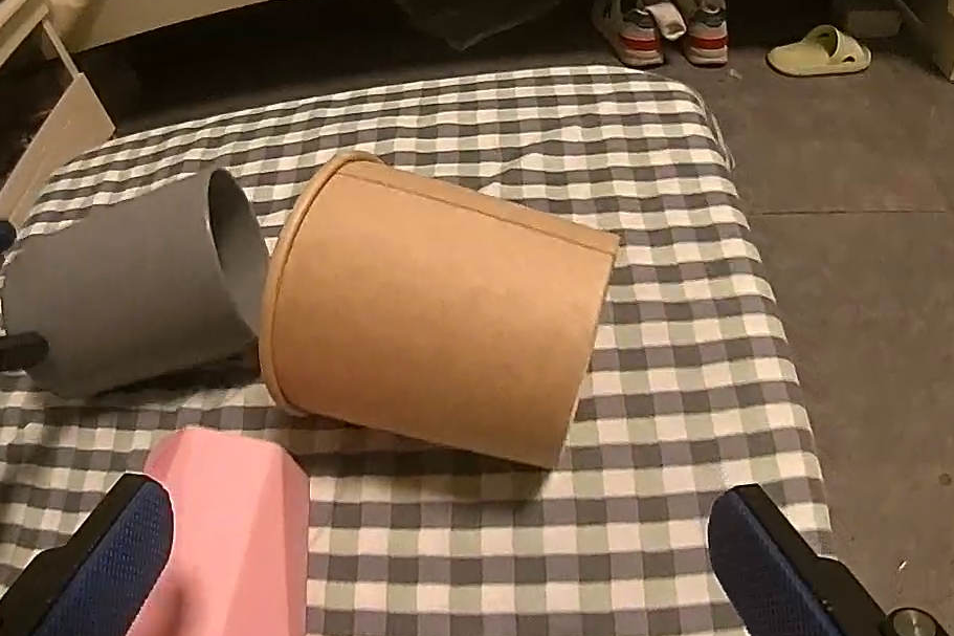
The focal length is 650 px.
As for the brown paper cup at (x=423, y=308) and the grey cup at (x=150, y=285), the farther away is the grey cup.
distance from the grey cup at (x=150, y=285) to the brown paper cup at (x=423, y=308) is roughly 0.10 metres
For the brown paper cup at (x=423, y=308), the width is 0.09 metres.
